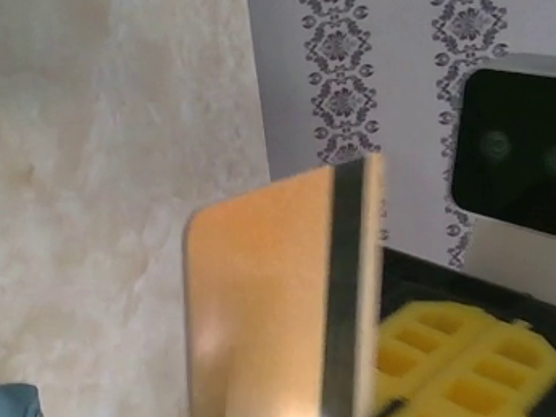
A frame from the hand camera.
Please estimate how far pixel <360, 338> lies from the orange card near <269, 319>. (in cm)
3.0
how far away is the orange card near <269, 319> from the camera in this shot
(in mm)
80
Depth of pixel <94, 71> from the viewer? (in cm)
36.4
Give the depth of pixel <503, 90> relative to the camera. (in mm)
169
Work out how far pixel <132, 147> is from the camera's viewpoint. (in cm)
39.9
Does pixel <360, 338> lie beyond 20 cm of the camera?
No.
